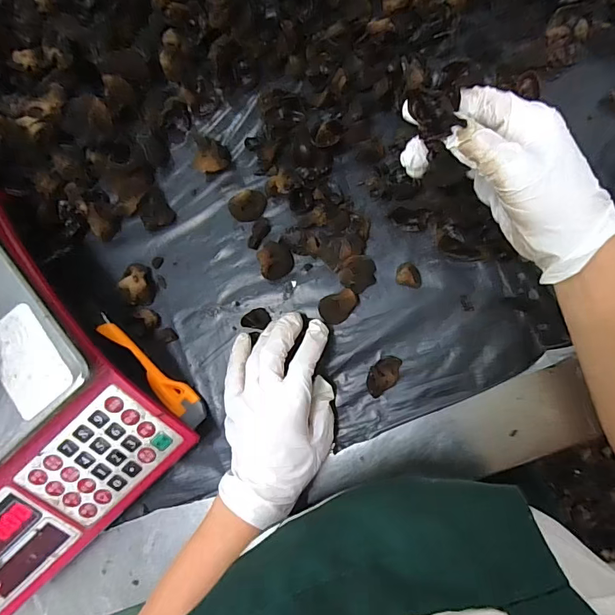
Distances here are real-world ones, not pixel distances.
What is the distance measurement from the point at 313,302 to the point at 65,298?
0.254 meters

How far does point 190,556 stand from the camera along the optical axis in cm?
33.4

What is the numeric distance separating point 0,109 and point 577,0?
0.541 metres

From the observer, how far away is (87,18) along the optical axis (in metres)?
0.423

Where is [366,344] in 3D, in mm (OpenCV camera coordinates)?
(55, 35, 387)

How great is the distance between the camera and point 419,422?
1.230ft

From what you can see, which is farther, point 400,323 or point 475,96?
point 400,323

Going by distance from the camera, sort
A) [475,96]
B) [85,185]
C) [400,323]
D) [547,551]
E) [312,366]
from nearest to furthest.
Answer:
[547,551]
[475,96]
[312,366]
[400,323]
[85,185]

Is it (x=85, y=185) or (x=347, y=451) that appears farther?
(x=85, y=185)

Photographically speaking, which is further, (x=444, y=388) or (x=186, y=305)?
(x=186, y=305)

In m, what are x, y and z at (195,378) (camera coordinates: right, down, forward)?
(-0.110, 0.069, 0.411)

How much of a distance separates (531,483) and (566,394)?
0.108 m

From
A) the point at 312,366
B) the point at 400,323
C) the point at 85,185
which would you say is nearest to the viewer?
the point at 312,366

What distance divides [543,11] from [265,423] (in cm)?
43.9

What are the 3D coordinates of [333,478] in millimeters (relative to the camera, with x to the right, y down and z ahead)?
(24, 156, 383)

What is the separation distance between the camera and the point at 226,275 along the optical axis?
1.367 ft

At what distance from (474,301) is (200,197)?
28.6 centimetres

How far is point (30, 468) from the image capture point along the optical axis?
0.348m

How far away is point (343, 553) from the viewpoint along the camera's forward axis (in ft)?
0.784

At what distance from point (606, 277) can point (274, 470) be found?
27.3cm

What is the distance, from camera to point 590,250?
261 millimetres

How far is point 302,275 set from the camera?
1.328 feet

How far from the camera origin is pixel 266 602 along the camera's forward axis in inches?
9.01
